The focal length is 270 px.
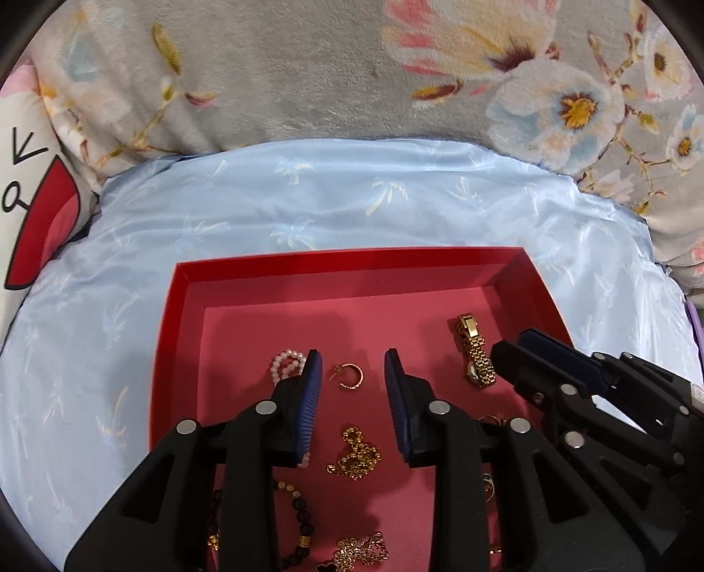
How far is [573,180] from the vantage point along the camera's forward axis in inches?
12.26

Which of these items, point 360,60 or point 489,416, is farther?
point 360,60

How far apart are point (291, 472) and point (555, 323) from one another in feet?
0.623

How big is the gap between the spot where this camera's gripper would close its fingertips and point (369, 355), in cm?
4.1

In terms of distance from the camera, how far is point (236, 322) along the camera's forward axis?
0.172m

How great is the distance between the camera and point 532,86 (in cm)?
19.1

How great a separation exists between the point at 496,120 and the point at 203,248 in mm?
349

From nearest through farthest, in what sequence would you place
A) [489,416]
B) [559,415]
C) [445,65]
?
[559,415]
[489,416]
[445,65]

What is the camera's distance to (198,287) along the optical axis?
0.529 feet

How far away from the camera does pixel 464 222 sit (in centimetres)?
23.1

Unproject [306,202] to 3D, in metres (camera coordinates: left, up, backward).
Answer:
(0.041, 0.075, -0.234)

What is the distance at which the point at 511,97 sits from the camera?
21.6 cm

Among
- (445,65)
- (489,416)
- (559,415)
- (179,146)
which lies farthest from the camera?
(179,146)

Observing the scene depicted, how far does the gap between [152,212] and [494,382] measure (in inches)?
12.86

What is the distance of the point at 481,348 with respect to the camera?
17.0 centimetres

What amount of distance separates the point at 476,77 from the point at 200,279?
321 millimetres

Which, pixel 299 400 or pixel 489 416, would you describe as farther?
pixel 489 416

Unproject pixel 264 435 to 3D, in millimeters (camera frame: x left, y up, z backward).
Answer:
(25, -43, -66)

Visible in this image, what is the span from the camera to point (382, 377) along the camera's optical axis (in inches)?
6.36

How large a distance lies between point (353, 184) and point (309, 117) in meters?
0.106

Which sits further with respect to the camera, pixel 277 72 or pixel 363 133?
pixel 363 133

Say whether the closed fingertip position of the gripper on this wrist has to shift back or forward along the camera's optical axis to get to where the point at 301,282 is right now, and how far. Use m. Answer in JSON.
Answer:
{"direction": "forward", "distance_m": 0.044}

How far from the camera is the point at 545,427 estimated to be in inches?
2.63

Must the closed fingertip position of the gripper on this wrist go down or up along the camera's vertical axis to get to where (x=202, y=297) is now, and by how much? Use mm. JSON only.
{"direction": "up", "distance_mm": 26}

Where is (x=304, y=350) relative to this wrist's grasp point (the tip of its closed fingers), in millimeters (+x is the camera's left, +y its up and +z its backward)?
(30, -6, -36)

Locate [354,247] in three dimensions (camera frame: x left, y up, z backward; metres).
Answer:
(-0.002, 0.031, -0.218)

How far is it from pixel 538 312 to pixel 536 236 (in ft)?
0.403
